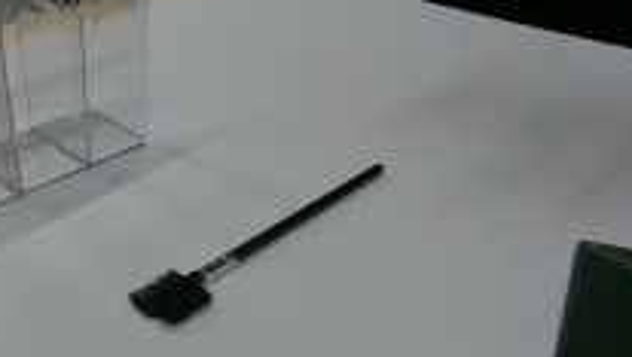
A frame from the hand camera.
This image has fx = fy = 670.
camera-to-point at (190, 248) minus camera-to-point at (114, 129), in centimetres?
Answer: -4.7cm
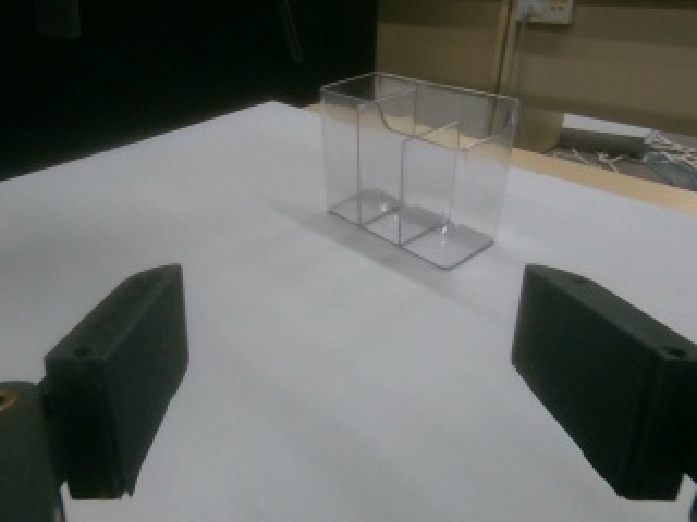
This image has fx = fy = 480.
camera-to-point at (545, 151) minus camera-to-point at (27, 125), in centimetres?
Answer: 141.9cm
